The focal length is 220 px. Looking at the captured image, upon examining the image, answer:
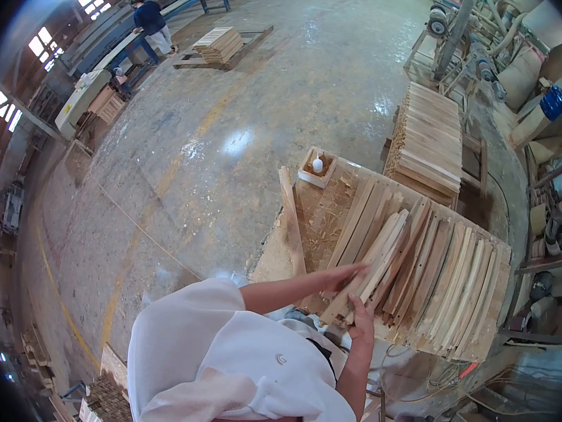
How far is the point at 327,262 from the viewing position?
70.4 centimetres

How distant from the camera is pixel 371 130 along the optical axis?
5.286 ft

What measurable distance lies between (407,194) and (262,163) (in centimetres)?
120.0

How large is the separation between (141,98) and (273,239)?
3.058 meters

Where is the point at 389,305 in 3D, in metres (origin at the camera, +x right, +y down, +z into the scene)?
(0.347, 0.308, 0.584)

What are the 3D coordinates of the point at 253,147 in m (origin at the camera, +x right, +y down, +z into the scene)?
(-0.236, -0.527, 1.743)

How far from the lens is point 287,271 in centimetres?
71.5

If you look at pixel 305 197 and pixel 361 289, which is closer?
pixel 361 289

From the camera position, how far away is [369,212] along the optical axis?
0.667 m

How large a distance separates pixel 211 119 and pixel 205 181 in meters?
0.694

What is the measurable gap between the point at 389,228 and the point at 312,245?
0.266m

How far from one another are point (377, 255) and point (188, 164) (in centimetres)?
175.2

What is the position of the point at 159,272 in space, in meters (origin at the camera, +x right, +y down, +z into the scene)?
(-1.042, 0.519, 1.574)

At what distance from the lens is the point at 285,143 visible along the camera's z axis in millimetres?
1675

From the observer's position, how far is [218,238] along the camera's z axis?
5.128ft

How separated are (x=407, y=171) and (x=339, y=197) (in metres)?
0.602

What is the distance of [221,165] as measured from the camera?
67.84 inches

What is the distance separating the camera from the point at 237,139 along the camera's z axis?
5.803 ft

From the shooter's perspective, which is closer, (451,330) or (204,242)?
(451,330)

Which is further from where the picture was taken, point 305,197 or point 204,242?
point 204,242

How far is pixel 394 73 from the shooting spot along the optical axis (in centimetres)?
174.3
